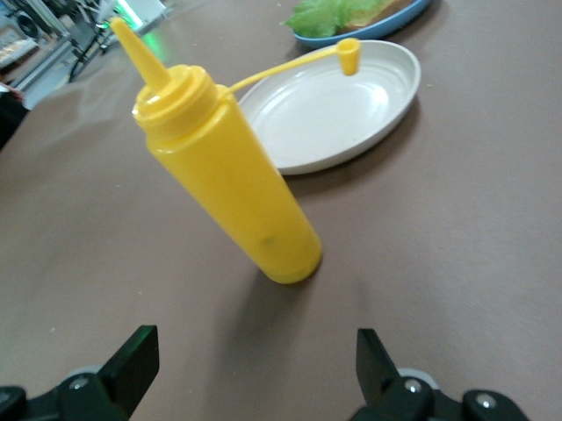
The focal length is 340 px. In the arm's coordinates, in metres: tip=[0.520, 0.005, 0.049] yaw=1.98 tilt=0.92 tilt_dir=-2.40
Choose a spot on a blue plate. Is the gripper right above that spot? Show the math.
Blue plate: at (379, 30)
Spot straight below the gripper: (300, 367)
Gap right in the picture ≈ 0.123 m
Gap up in the picture ≈ 0.347 m
Picture right, in the arm's axes = (cos(yaw), sin(yaw)) = (cos(1.98), sin(1.98)) = (-0.398, 0.917)
Picture up, in the arm's axes = (-sin(yaw), cos(yaw)) = (-0.917, -0.398)
Move = gap right × picture right + gap up × picture up = 0.123 × (-0.398, 0.917) + 0.347 × (-0.917, -0.398) = (-0.367, -0.025) m
Target = tip + move = (0.520, 0.005) + (-0.367, -0.025) = (0.153, -0.020) m
Length of the move = √((-0.367)² + (-0.025)²) = 0.368 m
Lined up (within 0.02 m)? 0.368 ≥ 0.02, so no
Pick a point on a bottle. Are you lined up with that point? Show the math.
Bottle: at (202, 138)
Spot straight below the gripper: (300, 367)
Gap right in the picture ≈ 0.009 m (measured in the arm's xy plane; from this camera angle, the point appears left of the landing spot)
Gap up in the picture ≈ 0.054 m
Picture right, in the arm's axes = (cos(yaw), sin(yaw)) = (cos(1.98), sin(1.98)) = (-0.398, 0.917)
Picture up, in the arm's axes = (-sin(yaw), cos(yaw)) = (-0.917, -0.398)
Move = gap right × picture right + gap up × picture up = 0.009 × (-0.398, 0.917) + 0.054 × (-0.917, -0.398) = (-0.053, -0.013) m
Target = tip + move = (0.520, 0.005) + (-0.053, -0.013) = (0.467, -0.008) m
Length of the move = √((-0.053)² + (-0.013)²) = 0.055 m
Lined up (within 0.02 m)? 0.055 ≥ 0.02, so no
